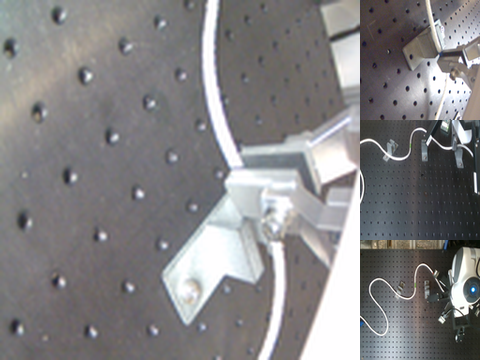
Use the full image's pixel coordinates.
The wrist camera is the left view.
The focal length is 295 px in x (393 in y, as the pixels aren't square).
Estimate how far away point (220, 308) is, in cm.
17.5
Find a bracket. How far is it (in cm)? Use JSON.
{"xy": [218, 251], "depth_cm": 16.6}
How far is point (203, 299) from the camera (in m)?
0.162
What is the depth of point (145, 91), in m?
0.143
